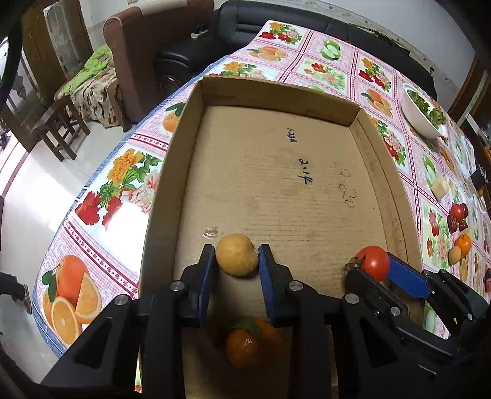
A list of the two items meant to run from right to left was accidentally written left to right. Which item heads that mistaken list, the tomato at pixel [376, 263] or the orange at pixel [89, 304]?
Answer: the orange
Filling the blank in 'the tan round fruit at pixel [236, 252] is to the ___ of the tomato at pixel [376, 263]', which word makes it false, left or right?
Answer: right
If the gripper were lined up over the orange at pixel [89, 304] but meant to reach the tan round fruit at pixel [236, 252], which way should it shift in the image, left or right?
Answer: right
